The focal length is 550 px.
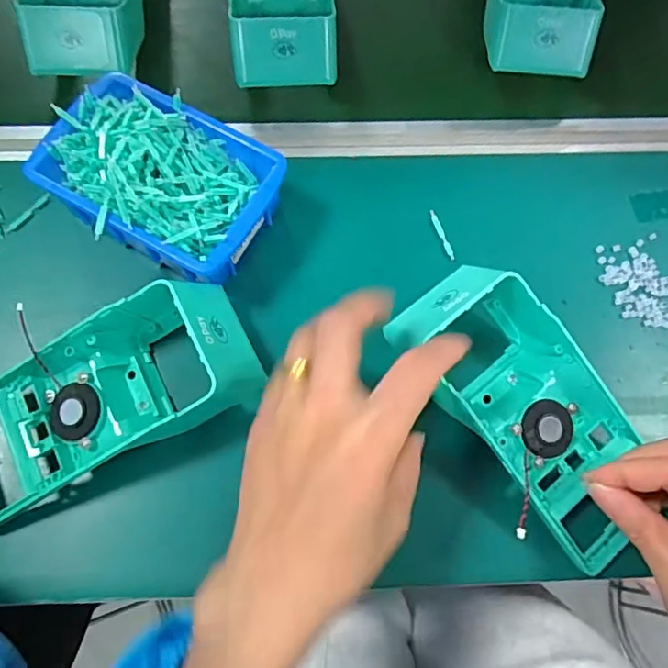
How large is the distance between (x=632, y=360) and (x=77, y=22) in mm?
453

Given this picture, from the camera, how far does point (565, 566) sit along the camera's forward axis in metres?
0.321

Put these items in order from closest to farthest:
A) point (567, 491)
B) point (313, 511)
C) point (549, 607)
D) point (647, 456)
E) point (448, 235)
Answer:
1. point (313, 511)
2. point (647, 456)
3. point (567, 491)
4. point (448, 235)
5. point (549, 607)

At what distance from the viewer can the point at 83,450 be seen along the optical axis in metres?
0.321

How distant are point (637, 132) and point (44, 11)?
45.8cm

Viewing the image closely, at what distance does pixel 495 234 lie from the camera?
39.2 cm

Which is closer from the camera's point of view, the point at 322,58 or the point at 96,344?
the point at 96,344

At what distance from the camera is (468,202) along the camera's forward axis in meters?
0.400

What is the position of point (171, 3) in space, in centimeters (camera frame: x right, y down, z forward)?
(-14.0, -28.5, 47.1)

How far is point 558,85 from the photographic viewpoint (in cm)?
44.3

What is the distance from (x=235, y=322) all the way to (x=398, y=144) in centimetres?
19.4

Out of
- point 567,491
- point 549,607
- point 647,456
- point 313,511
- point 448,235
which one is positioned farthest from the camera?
point 549,607

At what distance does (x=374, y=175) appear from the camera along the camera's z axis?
0.409 meters

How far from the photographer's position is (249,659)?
8.73 inches

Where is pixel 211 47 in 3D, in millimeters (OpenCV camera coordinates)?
(-103, -241, 460)

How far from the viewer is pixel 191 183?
34.0 cm

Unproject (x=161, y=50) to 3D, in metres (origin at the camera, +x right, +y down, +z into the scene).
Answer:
(-0.142, -0.233, 0.451)

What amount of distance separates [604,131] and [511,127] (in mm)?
76

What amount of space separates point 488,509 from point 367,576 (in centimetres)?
12.6

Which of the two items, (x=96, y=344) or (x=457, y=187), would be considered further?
(x=457, y=187)

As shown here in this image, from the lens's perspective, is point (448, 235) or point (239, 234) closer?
point (239, 234)

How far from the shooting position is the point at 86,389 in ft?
1.061

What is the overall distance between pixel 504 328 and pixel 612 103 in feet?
0.764
